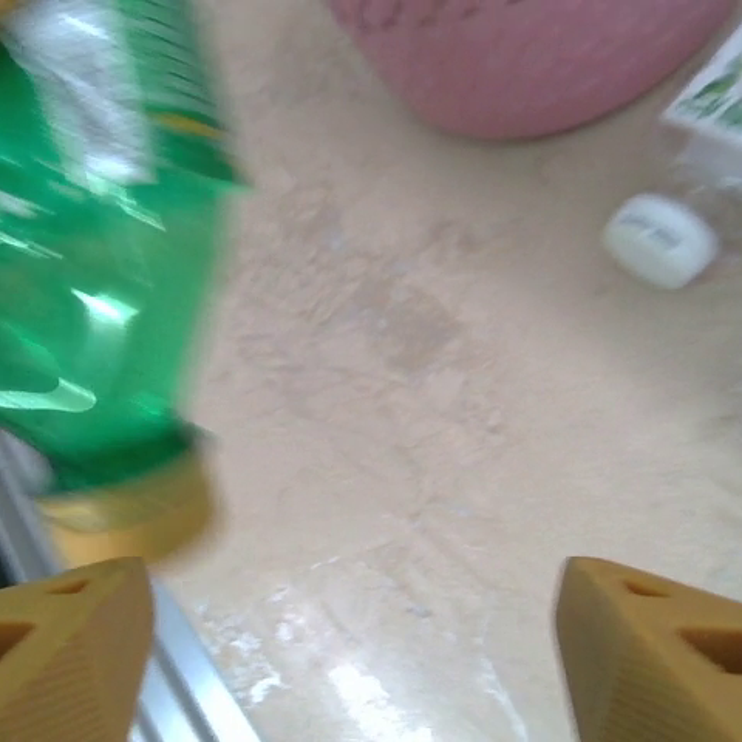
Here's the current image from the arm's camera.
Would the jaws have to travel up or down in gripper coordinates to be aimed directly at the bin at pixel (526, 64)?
up

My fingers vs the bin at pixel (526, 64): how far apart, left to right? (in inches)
right by 2.9 in

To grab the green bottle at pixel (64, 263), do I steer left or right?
left

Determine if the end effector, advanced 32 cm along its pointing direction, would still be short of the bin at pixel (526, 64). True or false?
false

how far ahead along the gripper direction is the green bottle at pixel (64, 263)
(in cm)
1.4 cm

